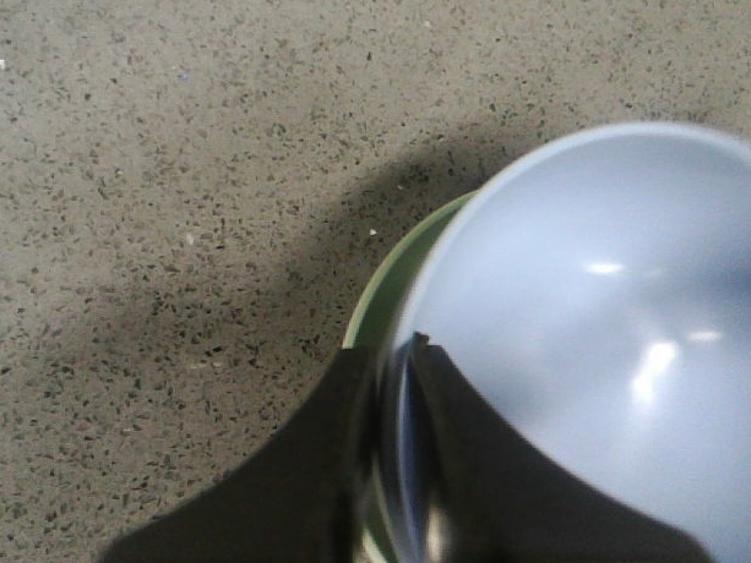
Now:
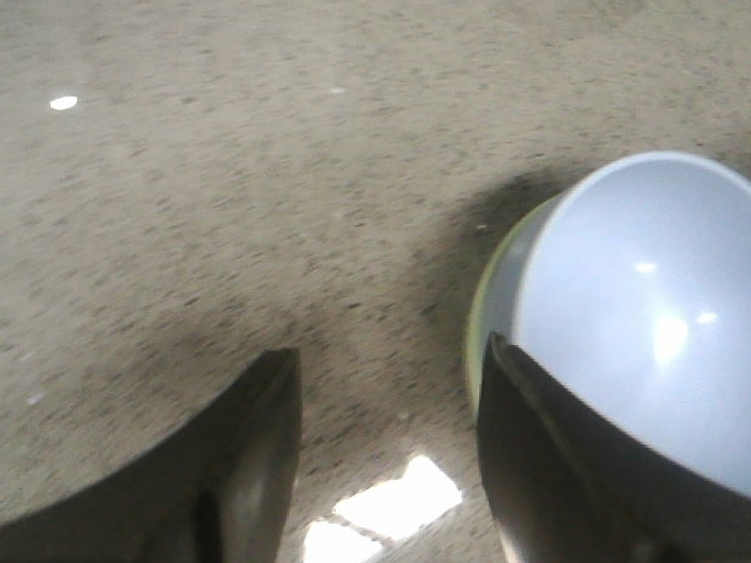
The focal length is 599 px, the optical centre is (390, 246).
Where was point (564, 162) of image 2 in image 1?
[469, 142]
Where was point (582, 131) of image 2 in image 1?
[490, 102]
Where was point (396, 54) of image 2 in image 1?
[252, 22]
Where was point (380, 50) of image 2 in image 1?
[230, 18]
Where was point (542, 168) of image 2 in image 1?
[443, 152]
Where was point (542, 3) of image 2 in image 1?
out of view
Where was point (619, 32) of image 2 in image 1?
out of view
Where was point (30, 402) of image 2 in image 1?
out of view
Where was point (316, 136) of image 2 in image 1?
[154, 137]
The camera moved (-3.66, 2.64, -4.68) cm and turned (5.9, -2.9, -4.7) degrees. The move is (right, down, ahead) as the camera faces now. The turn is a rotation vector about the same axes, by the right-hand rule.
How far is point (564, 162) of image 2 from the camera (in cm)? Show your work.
Match in image 1: (469, 142)
Lens distortion: small
Corrected for the turn = (469, 142) rotated by (-5.9, 2.9, 4.7) degrees = (505, 212)
Parallax in x = 505 - 564 = -59 px
Pixels from centre = 505 - 390 = 115 px
Depth = (focal length * move right - pixels from centre * move ahead) / parallax = (599 * (-3.66) - 115 * (-4.68)) / (-59) = (-2192.34 - (-538.2)) / (-59) = -1654.14 / (-59) = 28.0 cm
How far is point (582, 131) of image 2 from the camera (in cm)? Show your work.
Match in image 1: (490, 102)
Lens distortion: small
Corrected for the turn = (490, 102) rotated by (-5.9, 2.9, 4.7) degrees = (528, 174)
Parallax in x = 528 - 582 = -54 px
Pixels from centre = 528 - 390 = 138 px
Depth = (focal length * move right - pixels from centre * move ahead) / parallax = (599 * (-3.66) - 138 * (-4.68)) / (-54) = (-2192.34 - (-645.84)) / (-54) = -1546.5 / (-54) = 28.6 cm
